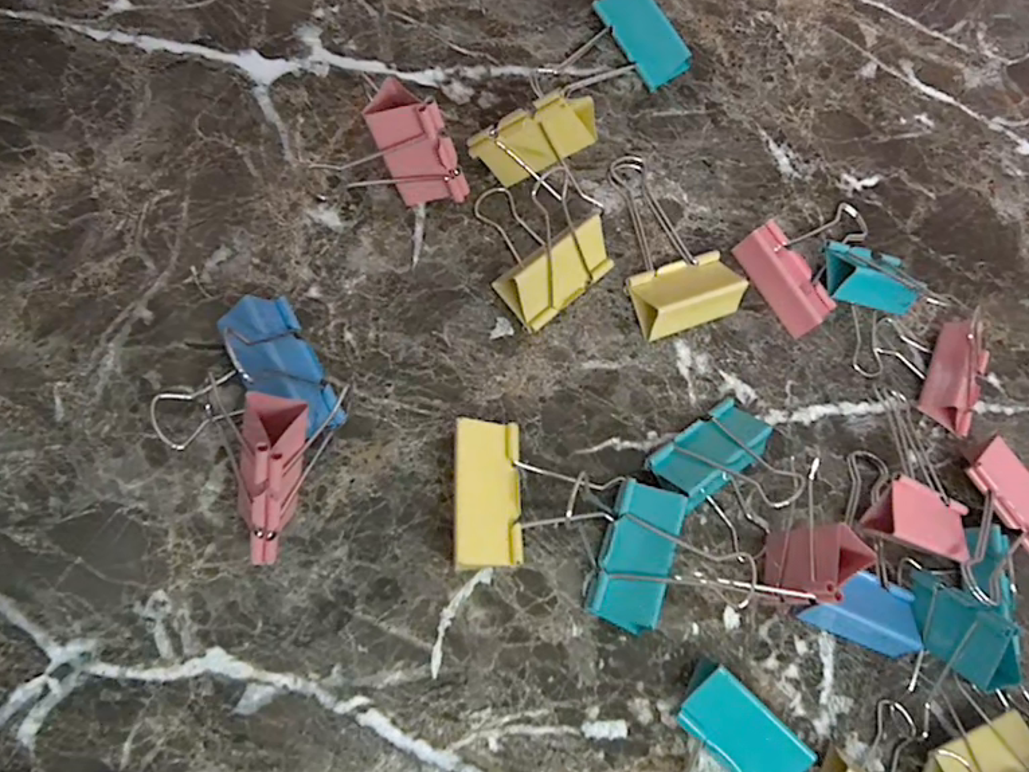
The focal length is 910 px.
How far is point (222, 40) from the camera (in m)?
0.377
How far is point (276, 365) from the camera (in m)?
0.316
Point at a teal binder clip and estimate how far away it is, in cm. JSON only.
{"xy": [715, 453], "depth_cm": 38.1}
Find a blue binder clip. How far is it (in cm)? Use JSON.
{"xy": [724, 716], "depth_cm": 34.8}
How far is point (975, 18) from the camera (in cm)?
56.4
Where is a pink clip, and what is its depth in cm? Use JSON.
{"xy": [778, 273], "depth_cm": 42.3}
